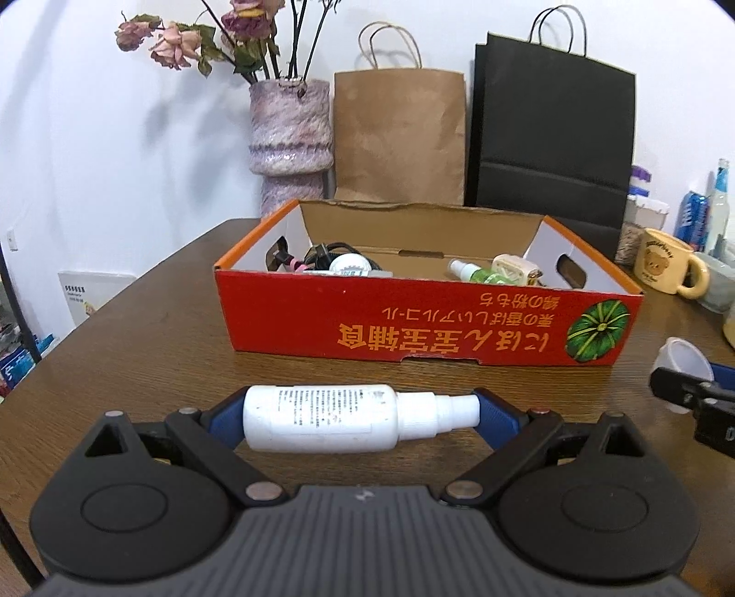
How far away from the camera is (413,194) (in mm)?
497

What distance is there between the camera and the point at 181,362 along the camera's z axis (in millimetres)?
240

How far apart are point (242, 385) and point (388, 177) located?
15.35 inches

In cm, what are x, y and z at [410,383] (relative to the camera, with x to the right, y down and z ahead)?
(3.1, 5.2, 23.0)

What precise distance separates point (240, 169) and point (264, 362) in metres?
0.488

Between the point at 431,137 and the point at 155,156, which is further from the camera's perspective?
the point at 155,156

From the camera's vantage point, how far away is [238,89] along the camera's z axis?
511 mm

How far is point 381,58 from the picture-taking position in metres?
0.460

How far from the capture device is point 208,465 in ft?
0.214

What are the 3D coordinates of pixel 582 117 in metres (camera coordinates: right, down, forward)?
(0.311, -0.271, 0.363)

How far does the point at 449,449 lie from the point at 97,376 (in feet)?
0.891

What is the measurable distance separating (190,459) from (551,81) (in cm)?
54.4

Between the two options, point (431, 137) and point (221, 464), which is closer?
point (221, 464)

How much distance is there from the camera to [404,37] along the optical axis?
1.427 ft

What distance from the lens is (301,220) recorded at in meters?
0.415

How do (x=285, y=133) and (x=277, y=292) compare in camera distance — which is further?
(x=285, y=133)

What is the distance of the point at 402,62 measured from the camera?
459 millimetres

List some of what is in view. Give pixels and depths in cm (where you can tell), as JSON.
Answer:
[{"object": "red cardboard box", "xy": [413, 326], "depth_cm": 22.9}, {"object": "green spray bottle", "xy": [473, 274]}, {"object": "white spray bottle", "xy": [331, 418], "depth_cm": 11.6}, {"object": "cream charger", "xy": [514, 269], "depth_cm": 31.4}]
